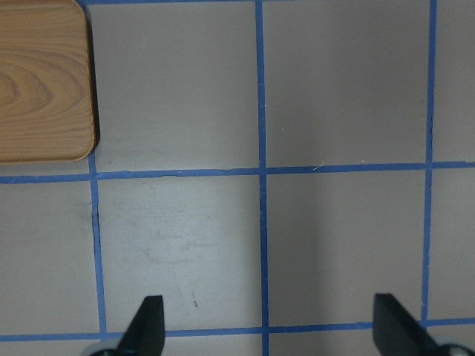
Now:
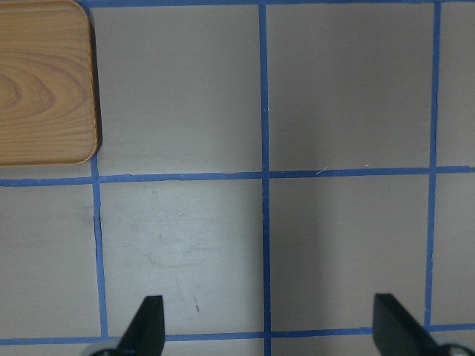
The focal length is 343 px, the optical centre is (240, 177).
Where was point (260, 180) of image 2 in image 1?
[257, 176]
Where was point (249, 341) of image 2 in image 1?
[247, 336]
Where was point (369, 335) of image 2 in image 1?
[367, 330]
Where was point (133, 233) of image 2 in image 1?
[131, 230]
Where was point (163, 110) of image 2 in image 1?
[160, 106]
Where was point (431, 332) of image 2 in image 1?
[428, 328]
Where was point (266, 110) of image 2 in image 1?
[263, 106]
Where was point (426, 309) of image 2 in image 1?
[423, 304]
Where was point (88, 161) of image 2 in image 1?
[86, 157]
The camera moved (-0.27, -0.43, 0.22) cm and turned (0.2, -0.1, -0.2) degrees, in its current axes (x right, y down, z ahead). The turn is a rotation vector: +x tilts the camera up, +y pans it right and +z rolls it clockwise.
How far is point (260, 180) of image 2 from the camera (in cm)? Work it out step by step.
Same point in image 1: (257, 176)
Lens distortion: small
Corrected for the turn = (257, 176) rotated by (-0.2, 0.1, 0.2) degrees = (258, 177)
Parallax in y = 177 - 180 = -3 px, too small to triangulate
Depth by eye ≈ 49.1 cm
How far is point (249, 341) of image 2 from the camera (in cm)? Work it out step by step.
Same point in image 1: (247, 336)
Lens distortion: small
Corrected for the turn = (247, 336) rotated by (-0.2, 0.1, 0.2) degrees = (247, 337)
Parallax in y = 337 - 341 = -4 px, too small to triangulate
Depth by eye ≈ 51.2 cm
